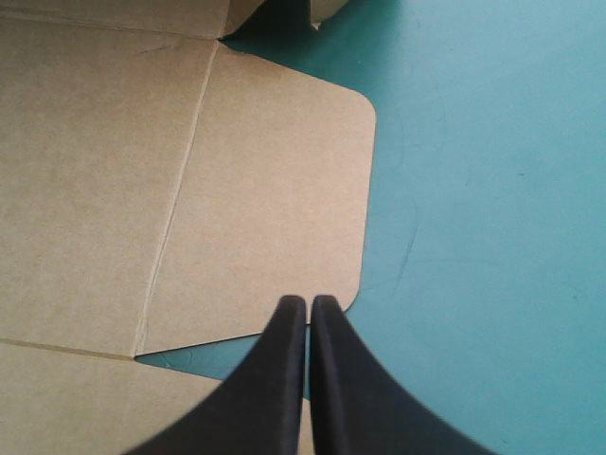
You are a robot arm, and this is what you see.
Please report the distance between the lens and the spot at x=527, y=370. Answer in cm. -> From the lens, the spot at x=527, y=370 is about 18.5 centimetres away.
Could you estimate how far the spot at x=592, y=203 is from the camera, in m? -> From the lens, the spot at x=592, y=203 is about 0.209 metres away.
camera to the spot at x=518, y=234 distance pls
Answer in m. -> The z-distance from the camera to the spot at x=518, y=234 is 0.206 metres.
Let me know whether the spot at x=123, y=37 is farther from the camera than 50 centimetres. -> no
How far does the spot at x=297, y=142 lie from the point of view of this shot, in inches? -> The range from the camera to the spot at x=297, y=142 is 8.9 inches.
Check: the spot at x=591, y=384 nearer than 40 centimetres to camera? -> yes
